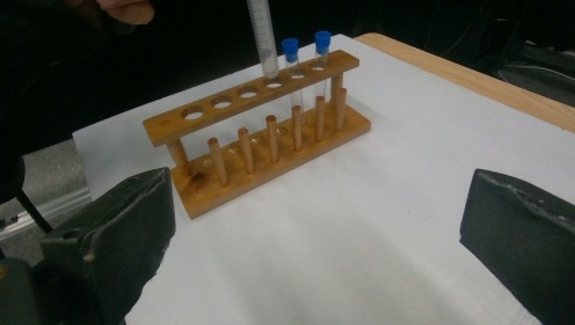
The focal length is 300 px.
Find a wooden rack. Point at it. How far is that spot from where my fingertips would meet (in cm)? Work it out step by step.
Where the fingertips would meet: pixel (310, 179), depth ~ 11.2 cm
Wooden rack: pixel (214, 178), depth ~ 31.4 cm
Forward = object depth - fingertip depth = 31.4 - 11.2 = 20.2 cm
Right of the fingertips ~ -8.5 cm
Down from the fingertips ~ 1.0 cm
Straight-line distance = sqrt(forward**2 + right**2 + down**2) = sqrt(20.2**2 + (-8.5)**2 + 1.0**2) = 21.9 cm
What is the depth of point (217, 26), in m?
1.047
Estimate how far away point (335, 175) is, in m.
0.327
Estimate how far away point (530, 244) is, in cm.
6.7
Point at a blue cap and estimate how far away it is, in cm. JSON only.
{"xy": [290, 44], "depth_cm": 29.3}
